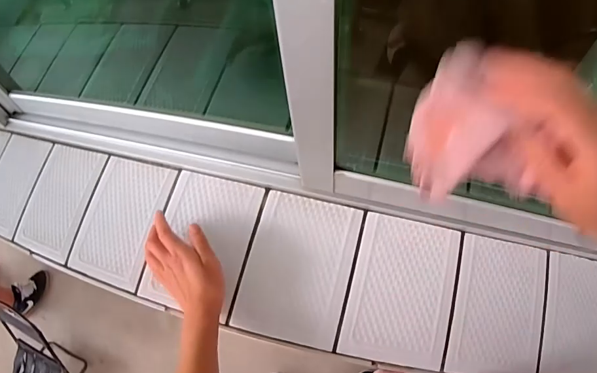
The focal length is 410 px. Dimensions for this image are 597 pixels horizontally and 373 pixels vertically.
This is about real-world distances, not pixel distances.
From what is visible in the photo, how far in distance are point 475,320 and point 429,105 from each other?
37.2 centimetres

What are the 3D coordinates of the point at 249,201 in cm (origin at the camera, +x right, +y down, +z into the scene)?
(-7.0, 2.2, 57.5)

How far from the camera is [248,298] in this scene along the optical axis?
520 mm

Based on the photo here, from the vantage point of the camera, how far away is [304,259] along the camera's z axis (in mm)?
534

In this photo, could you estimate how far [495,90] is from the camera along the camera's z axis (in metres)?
0.203

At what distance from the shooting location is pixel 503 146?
23.1 centimetres

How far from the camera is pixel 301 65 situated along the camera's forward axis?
0.320m

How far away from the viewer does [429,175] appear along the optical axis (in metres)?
0.249

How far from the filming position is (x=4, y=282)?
1475mm

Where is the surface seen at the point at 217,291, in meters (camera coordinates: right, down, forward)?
(-0.095, 0.120, 0.452)

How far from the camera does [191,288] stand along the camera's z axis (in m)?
0.452

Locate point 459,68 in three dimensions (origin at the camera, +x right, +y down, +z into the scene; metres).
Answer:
(0.092, -0.070, 0.216)

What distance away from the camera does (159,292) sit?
527 millimetres
